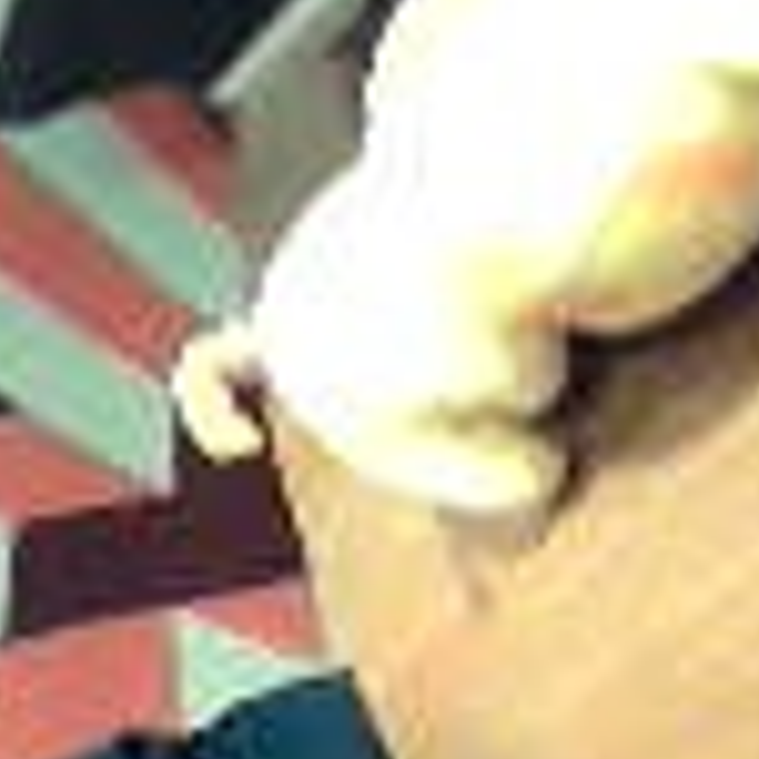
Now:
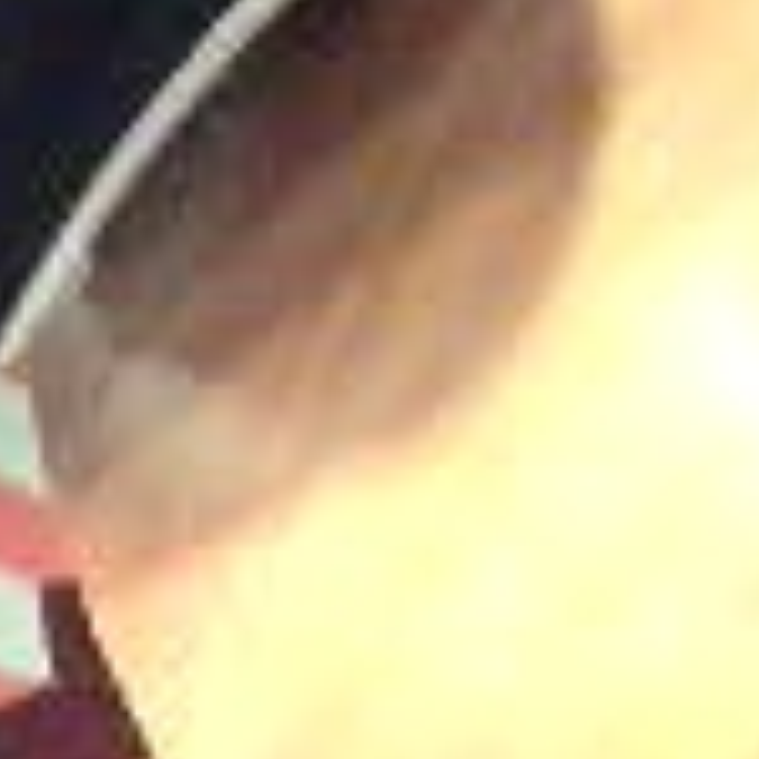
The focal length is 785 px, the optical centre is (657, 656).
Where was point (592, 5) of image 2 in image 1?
out of view
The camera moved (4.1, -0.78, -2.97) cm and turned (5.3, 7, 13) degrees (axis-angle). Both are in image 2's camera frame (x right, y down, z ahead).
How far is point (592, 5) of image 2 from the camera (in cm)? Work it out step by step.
Same point in image 1: out of view, so can't triangulate
Depth by eye ≈ 10.1 cm
